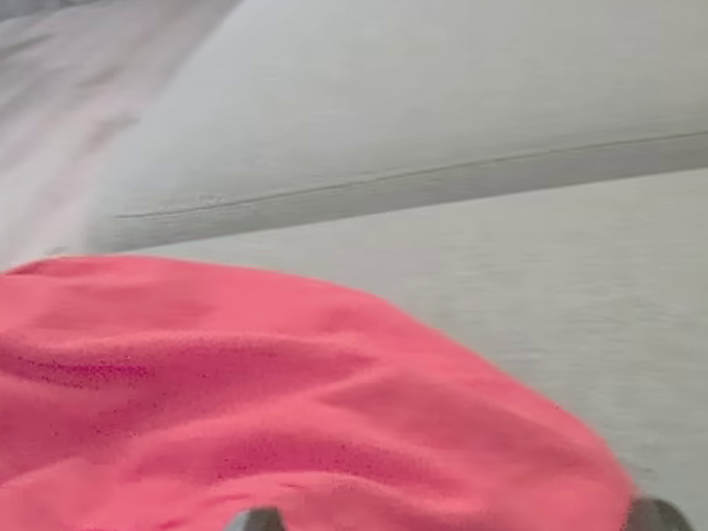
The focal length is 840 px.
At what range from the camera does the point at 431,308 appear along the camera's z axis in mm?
309

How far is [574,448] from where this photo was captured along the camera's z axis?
0.597ft

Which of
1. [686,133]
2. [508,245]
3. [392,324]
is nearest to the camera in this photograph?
[392,324]

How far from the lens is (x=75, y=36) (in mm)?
3183

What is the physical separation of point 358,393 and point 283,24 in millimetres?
706

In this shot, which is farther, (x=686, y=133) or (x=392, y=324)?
(x=686, y=133)

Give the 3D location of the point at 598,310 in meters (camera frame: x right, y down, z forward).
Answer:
(0.083, 0.015, 0.286)

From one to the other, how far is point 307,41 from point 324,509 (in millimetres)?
643

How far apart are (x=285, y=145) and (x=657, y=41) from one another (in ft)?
0.904

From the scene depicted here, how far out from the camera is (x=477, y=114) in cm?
58.7

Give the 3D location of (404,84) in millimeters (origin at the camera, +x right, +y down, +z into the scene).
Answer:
(37, -124, 639)

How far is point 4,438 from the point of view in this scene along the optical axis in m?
0.226

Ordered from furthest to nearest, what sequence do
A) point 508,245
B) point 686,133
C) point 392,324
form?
point 686,133 → point 508,245 → point 392,324

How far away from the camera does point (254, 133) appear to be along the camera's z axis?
632 millimetres

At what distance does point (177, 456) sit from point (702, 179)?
0.890 feet

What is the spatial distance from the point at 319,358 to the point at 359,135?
40.5 cm

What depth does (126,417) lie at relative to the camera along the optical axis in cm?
21.9

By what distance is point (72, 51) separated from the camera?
117.48 inches

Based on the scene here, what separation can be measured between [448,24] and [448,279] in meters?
0.440

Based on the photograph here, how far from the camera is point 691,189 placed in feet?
1.192

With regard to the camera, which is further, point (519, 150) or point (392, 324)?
point (519, 150)

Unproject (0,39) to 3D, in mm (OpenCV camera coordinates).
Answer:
(-1248, -774, 3393)
